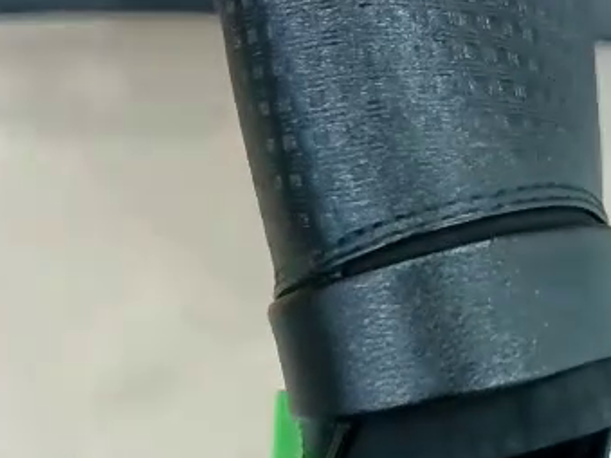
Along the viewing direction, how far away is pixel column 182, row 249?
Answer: Roughly 38.2 centimeters.
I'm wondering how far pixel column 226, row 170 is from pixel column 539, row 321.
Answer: Roughly 30.4 centimeters.
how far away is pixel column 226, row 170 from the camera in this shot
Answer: Roughly 37.5 centimeters.
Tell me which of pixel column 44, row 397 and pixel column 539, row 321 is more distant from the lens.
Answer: Pixel column 44, row 397.
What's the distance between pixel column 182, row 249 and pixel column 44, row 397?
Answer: Roughly 13.7 centimeters.
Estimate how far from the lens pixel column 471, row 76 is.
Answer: Roughly 9.2 centimeters.
